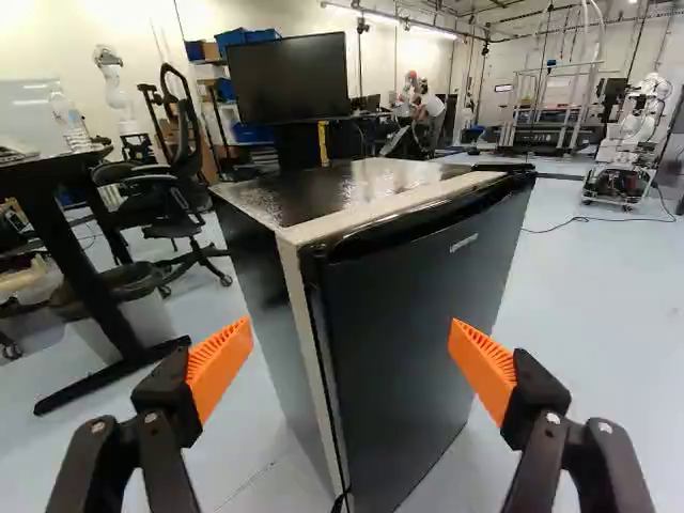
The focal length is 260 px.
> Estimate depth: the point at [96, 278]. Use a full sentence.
In this image, the depth of the point at [96, 278] is roughly 0.846 m.
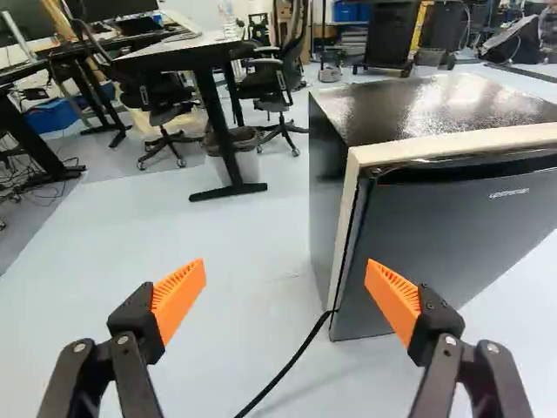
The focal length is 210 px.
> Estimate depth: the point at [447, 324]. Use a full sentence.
In this image, the depth of the point at [447, 324] is roughly 0.111 m.
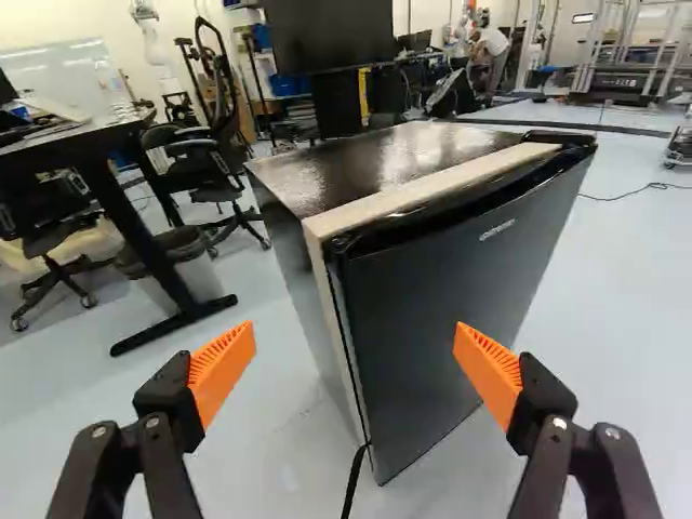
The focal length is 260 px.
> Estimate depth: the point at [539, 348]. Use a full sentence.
In this image, the depth of the point at [539, 348] is roughly 0.986 m.
